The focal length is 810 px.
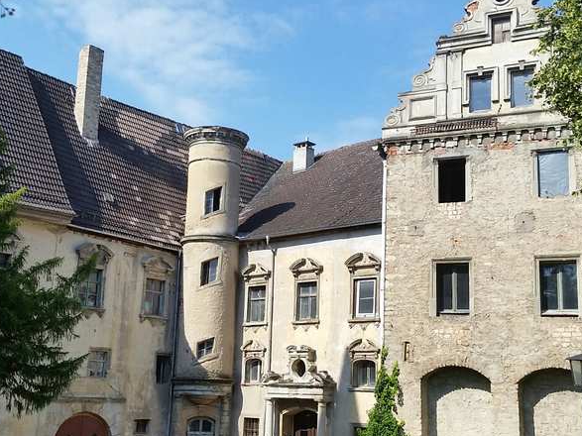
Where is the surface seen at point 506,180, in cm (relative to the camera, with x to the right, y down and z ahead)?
(596, -103, 2231)

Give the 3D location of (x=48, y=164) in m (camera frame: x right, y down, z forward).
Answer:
(-8.04, -1.76, 26.87)

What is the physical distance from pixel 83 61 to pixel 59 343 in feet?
36.2

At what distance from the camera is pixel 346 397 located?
2513cm

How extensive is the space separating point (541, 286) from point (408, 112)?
6469mm

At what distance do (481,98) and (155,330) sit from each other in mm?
13691

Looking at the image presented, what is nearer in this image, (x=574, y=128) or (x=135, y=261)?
(x=574, y=128)

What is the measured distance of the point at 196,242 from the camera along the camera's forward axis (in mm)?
28941

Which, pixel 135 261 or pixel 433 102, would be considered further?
pixel 135 261

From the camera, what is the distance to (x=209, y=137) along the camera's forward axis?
2958 centimetres

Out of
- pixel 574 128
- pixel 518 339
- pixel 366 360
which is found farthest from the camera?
pixel 366 360

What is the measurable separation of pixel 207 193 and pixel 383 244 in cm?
767

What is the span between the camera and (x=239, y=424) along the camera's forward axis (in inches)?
1097

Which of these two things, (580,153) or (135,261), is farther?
(135,261)

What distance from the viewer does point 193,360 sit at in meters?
28.1

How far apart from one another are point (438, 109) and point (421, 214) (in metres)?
3.17

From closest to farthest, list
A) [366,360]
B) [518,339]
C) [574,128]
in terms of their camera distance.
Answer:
[574,128] < [518,339] < [366,360]

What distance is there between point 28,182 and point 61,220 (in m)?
1.56

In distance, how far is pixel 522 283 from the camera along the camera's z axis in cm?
2156

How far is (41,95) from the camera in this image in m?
29.7

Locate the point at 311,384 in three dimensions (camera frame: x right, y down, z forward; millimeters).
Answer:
(653, 5231, 25290)

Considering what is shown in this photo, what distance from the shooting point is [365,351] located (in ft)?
81.7

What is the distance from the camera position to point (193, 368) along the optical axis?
1100 inches
